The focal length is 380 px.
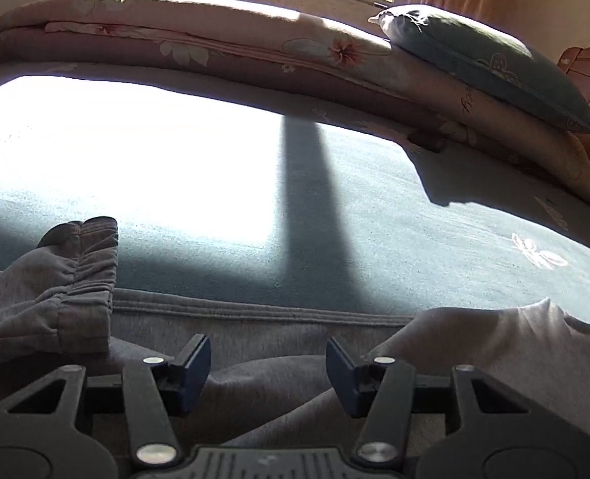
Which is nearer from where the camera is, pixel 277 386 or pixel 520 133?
pixel 277 386

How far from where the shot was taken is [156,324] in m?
0.216

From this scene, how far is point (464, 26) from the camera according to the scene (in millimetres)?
795

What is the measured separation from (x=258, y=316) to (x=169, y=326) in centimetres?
5.8

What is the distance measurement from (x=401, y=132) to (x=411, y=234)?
0.482m

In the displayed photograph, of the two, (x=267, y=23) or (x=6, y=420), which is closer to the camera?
(x=6, y=420)

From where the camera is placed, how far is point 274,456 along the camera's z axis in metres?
0.059

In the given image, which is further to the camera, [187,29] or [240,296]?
[187,29]

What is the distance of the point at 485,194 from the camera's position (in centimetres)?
62.6

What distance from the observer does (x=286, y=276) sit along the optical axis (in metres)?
0.293

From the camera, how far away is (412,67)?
2.738 feet

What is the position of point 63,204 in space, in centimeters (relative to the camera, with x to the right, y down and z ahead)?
(-21.0, -3.4, 29.5)

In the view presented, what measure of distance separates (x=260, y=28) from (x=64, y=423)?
3.037 ft

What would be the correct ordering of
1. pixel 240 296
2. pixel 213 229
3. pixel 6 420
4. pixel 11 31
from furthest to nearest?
pixel 11 31, pixel 213 229, pixel 240 296, pixel 6 420

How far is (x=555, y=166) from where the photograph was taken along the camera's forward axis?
35.55 inches

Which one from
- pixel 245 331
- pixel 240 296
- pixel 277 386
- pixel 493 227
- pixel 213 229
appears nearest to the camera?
pixel 277 386

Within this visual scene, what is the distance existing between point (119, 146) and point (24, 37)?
0.786 meters

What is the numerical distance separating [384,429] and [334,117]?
2.419 feet

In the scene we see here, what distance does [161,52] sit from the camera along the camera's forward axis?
816 mm

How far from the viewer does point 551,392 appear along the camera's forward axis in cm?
24.4

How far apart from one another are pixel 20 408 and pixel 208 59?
92.2 centimetres

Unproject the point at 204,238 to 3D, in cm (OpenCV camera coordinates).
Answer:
(-7.5, -0.1, 30.7)

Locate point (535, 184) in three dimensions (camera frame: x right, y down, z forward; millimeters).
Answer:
(653, -154, 861)
